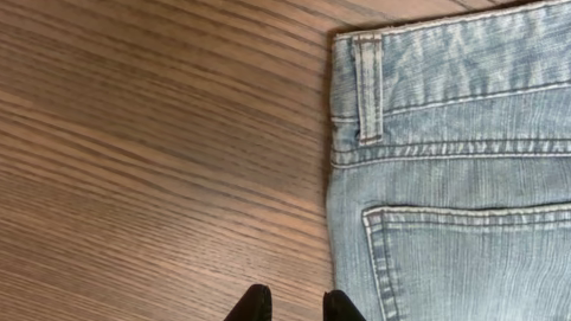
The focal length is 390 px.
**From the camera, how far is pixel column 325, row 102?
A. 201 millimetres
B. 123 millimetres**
A

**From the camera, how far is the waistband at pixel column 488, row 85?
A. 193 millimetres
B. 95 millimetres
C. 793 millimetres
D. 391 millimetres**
A

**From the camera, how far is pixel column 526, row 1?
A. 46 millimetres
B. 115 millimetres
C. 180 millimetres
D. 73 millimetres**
C

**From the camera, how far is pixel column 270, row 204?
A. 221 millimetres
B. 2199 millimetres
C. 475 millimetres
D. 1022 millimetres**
A

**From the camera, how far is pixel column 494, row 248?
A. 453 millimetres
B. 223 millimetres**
B

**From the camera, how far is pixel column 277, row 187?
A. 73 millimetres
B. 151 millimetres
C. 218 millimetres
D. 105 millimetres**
C

